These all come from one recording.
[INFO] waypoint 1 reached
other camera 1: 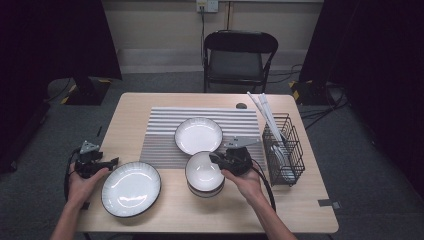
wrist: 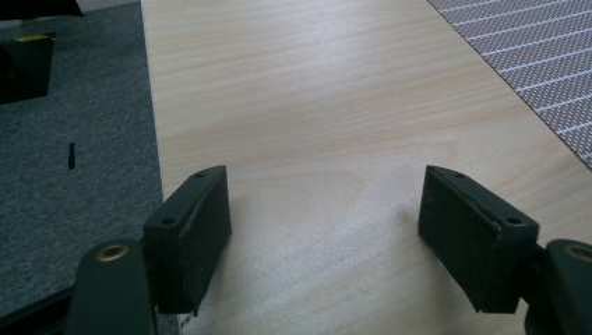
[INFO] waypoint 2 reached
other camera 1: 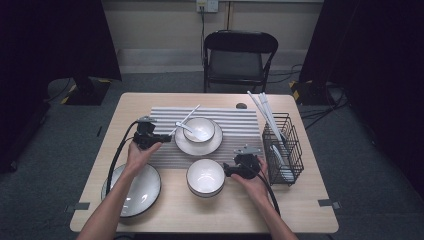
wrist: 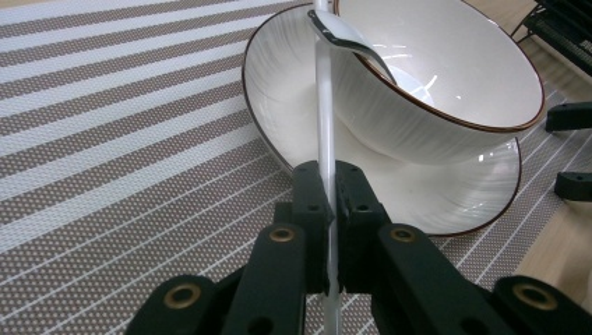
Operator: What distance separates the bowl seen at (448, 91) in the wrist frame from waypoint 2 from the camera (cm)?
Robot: 19.1 cm
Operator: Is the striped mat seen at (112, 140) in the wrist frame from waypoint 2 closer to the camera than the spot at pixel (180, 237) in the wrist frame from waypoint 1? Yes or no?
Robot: No
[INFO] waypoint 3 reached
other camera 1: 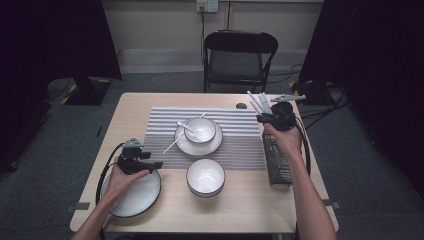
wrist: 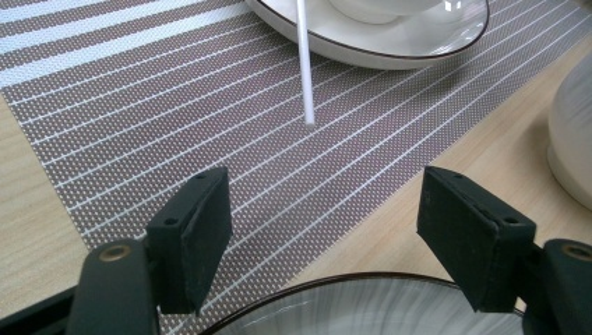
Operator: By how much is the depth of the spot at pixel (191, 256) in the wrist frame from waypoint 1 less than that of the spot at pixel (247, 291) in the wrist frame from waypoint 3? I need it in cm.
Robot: 5.1 cm
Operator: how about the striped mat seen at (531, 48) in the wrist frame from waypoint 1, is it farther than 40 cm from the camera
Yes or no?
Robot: No
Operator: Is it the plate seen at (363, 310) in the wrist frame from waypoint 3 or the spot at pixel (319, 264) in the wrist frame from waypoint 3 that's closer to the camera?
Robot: The plate seen at (363, 310) in the wrist frame from waypoint 3
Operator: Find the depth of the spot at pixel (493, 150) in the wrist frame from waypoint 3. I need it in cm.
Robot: 18.4 cm
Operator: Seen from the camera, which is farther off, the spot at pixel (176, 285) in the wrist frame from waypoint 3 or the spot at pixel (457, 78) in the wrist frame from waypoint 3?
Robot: The spot at pixel (457, 78) in the wrist frame from waypoint 3
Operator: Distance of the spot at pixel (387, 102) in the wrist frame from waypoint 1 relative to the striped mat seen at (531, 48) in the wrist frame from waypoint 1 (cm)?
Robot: 8.8 cm
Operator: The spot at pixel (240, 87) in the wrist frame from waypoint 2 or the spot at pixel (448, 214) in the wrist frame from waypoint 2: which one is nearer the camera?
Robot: The spot at pixel (448, 214) in the wrist frame from waypoint 2
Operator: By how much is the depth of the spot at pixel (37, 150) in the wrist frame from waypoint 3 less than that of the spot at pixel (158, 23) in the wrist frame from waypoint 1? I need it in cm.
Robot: 3.2 cm
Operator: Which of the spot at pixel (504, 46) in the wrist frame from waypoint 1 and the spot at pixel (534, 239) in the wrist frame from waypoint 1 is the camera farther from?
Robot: The spot at pixel (504, 46) in the wrist frame from waypoint 1
